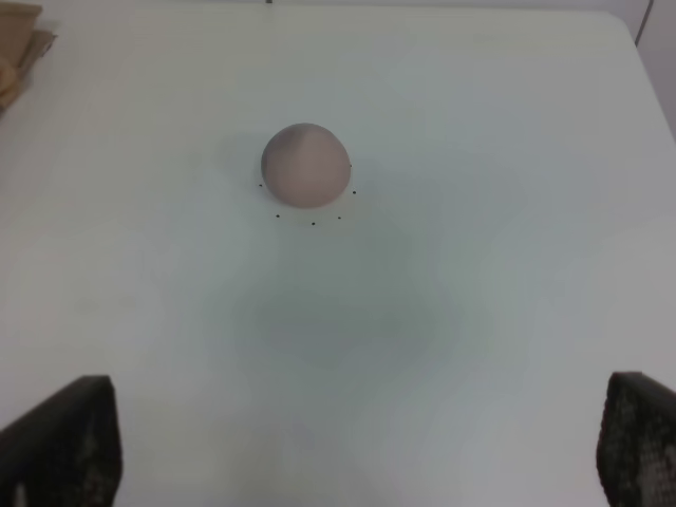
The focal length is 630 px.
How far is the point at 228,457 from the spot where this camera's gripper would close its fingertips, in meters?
0.259

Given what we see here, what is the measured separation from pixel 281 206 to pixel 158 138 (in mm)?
131

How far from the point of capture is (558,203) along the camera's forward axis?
482 millimetres

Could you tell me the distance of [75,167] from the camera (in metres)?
0.510

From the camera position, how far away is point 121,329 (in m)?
0.410

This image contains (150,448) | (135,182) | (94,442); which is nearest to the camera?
(94,442)

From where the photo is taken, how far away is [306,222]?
18.55 inches

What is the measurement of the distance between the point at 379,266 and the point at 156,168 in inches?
7.85

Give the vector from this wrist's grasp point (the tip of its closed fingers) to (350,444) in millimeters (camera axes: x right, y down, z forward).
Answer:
(4, 75, 242)

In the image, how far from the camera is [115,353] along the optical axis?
1.312 ft

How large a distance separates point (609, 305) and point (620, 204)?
9.9cm

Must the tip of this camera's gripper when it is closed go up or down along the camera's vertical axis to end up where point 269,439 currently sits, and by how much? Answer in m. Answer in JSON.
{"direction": "down", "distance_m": 0.073}

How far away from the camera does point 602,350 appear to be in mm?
400

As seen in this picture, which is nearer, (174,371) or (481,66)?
(174,371)

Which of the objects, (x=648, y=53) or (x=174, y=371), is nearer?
(x=174, y=371)

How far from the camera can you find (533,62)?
60.2 centimetres

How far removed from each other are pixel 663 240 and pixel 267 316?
28.6 centimetres

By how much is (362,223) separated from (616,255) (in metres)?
0.179

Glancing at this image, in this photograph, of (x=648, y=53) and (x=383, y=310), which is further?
(x=648, y=53)

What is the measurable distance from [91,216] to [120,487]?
0.209 metres

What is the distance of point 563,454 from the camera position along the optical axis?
0.356 metres

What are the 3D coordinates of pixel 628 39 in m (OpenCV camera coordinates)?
(0.286, -0.212, 0.626)

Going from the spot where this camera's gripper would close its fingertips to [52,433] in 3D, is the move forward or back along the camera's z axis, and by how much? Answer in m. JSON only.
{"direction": "back", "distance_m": 0.026}

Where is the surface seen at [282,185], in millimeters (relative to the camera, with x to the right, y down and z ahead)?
(-39, -53, 465)

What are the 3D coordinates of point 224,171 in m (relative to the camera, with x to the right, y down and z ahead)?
(-0.088, -0.068, 0.505)

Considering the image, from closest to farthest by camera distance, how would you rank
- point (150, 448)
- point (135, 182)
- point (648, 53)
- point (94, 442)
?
point (94, 442) → point (150, 448) → point (135, 182) → point (648, 53)

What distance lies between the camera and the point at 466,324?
413 millimetres
